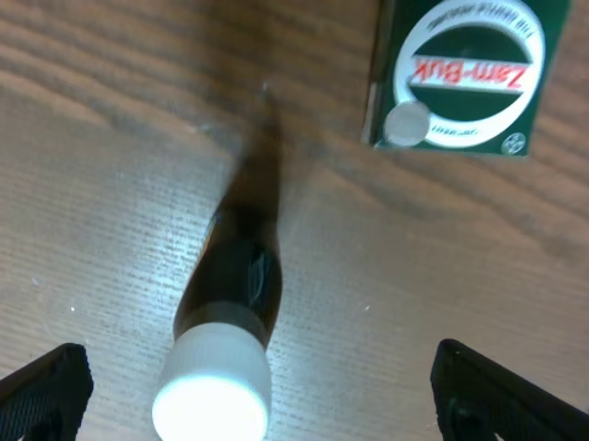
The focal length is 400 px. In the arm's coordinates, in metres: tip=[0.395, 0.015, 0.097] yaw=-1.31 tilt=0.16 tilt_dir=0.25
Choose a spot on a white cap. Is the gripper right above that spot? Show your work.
White cap: pixel (211, 406)
Going straight down, the gripper lands at: (247, 343)
Offset right in the image: about -0.008 m
Offset up in the image: about -0.010 m
Image right, in the arm's axes = (cos(yaw), sin(yaw)) = (cos(-1.31), sin(-1.31)) = (0.258, -0.966)
Image up, in the arm's axes = (-sin(yaw), cos(yaw)) = (0.966, 0.258)
Move = offset right * image right + offset up * image up = -0.008 * (0.258, -0.966) + (-0.010) * (0.966, 0.258) = (-0.012, 0.005) m
New position = tip + move = (0.395, 0.015) + (-0.012, 0.005) = (0.383, 0.020) m
Length of the move = sqrt((-0.012)^2 + 0.005^2) = 0.013 m
Lined up (within 0.02 m)? 0.013 < 0.02, so yes
